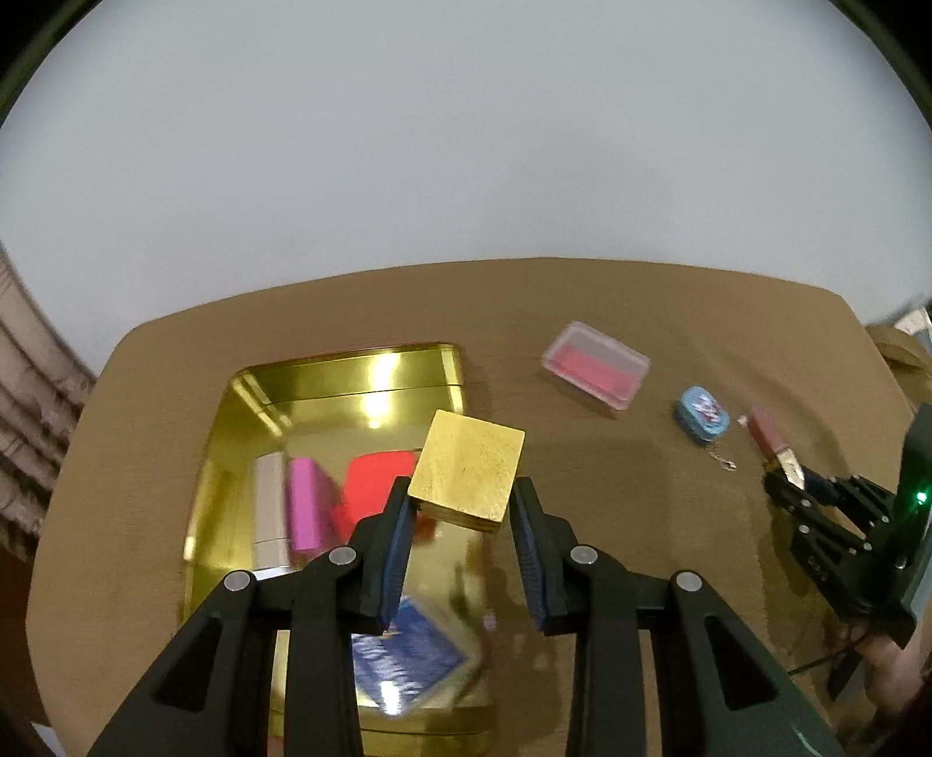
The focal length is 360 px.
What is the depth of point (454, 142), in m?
0.25
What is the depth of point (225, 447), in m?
0.21
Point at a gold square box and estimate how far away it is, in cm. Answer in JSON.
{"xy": [466, 469], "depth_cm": 10.5}
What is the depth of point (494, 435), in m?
0.11
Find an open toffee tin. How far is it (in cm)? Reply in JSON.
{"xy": [349, 384], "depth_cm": 25.5}
